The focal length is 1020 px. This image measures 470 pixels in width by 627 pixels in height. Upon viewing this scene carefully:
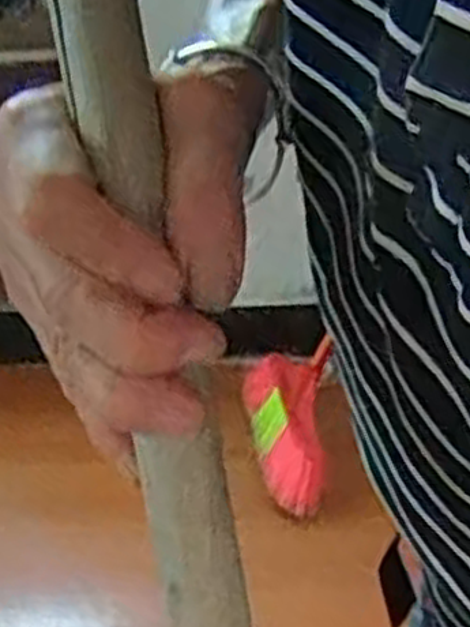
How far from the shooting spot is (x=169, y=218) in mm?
278

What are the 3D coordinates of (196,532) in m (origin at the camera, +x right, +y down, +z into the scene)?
(-0.011, 0.061, 0.280)

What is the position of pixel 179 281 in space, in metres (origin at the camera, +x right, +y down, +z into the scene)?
(-0.015, -0.008, 0.273)

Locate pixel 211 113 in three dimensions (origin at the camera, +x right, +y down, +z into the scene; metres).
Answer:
(-0.007, -0.054, 0.285)

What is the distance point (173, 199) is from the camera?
0.914 ft

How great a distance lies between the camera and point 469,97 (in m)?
0.228

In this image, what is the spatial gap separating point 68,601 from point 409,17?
4.481 ft

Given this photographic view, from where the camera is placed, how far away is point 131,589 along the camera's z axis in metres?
1.545

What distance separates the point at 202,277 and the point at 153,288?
0.049ft

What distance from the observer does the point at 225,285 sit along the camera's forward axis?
27.7 cm

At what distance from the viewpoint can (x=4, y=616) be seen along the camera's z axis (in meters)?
1.439

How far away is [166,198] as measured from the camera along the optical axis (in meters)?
0.279

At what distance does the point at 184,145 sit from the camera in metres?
0.282

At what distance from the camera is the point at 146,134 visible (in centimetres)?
28.1
